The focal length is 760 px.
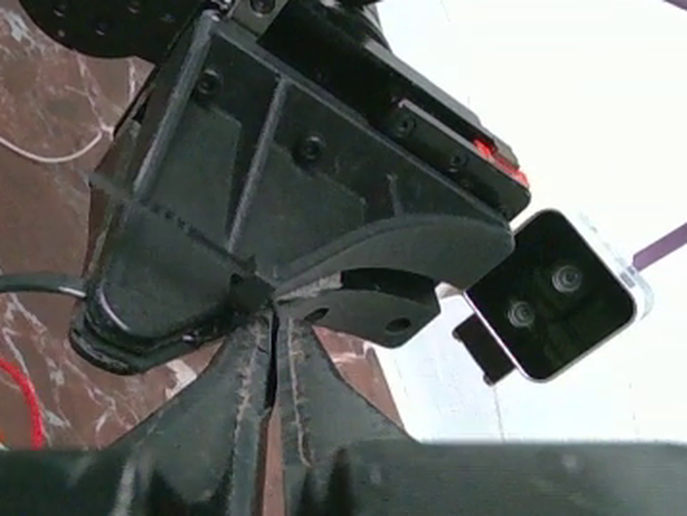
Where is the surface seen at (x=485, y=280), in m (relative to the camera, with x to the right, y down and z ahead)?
(0.044, 0.007, 0.243)

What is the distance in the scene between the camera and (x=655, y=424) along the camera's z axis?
60.4 centimetres

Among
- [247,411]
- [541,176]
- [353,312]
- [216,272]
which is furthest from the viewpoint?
[541,176]

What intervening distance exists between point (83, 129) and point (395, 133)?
0.34 m

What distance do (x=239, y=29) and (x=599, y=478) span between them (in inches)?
6.17

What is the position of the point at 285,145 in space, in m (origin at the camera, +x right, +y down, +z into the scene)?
(-0.014, -0.027, 0.183)

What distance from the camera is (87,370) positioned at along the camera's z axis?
369 millimetres

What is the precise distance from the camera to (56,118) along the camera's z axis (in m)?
0.45

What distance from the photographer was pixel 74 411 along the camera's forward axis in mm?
349

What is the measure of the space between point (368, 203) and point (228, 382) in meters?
0.10

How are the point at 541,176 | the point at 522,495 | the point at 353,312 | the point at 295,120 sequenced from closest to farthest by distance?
the point at 522,495 → the point at 295,120 → the point at 353,312 → the point at 541,176

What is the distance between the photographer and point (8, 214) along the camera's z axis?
1.234 feet

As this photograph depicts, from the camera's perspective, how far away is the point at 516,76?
72.4cm

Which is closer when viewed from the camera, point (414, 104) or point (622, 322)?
point (414, 104)

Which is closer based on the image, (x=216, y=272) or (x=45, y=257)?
(x=216, y=272)

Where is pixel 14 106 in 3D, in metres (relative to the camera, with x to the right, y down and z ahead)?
(-0.192, -0.088, 0.423)

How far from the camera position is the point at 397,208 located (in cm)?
18.9

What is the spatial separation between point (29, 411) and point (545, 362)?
0.22 m

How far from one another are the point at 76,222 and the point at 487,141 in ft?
0.94

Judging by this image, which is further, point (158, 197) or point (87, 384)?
point (87, 384)

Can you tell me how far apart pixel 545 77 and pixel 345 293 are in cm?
57.9

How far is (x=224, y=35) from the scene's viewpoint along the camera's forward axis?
0.539 ft

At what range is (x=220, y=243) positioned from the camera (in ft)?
0.48
